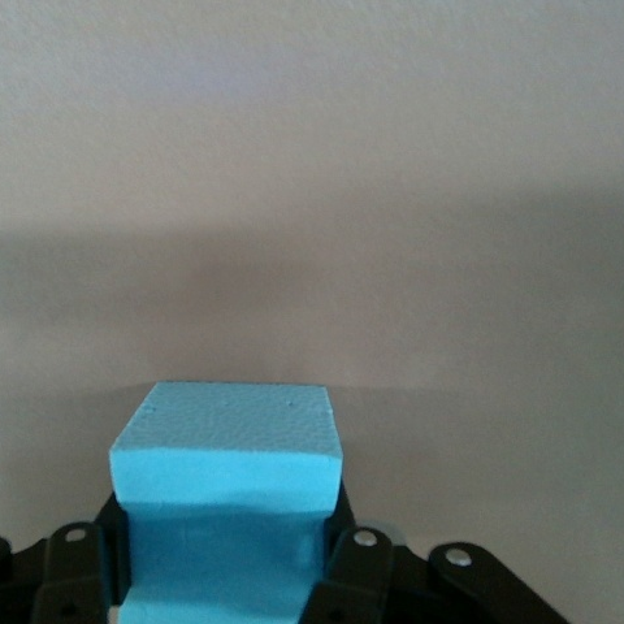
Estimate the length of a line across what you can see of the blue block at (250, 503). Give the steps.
Actual size ≈ 5.4 cm
Edge pixels: (120, 503), (334, 503)
Size in pixels = 334 − 120 = 214 px
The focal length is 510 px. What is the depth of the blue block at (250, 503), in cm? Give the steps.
Distance from the camera = focal length × actual size ÷ size in pixels = 510 × 5.4 ÷ 214 = 12.9 cm
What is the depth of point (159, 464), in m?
0.118
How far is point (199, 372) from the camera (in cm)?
17.8
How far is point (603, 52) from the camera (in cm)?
13.8
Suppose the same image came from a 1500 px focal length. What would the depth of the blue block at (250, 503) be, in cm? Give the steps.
Distance from the camera = focal length × actual size ÷ size in pixels = 1500 × 5.4 ÷ 214 = 37.9 cm
